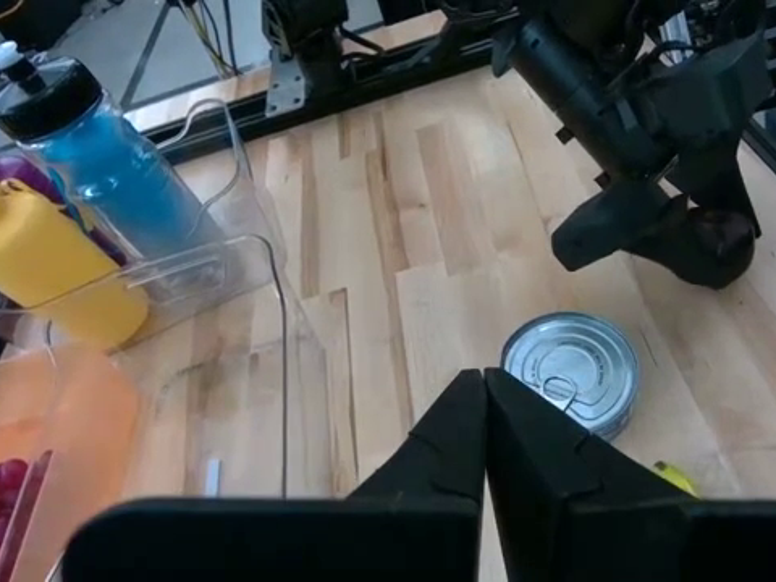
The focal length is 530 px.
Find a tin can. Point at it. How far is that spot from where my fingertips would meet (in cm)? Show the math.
Where the fingertips would meet: at (484, 387), depth ≈ 11.0 cm
Tin can: at (569, 354), depth ≈ 33.1 cm
Forward = object depth - fingertip depth = 33.1 - 11.0 = 22.1 cm
Right of the fingertips ≈ 7.4 cm
Down from the fingertips ≈ 1.8 cm
Distance = √(forward² + right² + down²) = √(22.1² + 7.4² + 1.8²) = 23.4 cm
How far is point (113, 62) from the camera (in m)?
3.337
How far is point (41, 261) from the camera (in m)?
0.392
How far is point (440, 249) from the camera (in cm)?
45.3
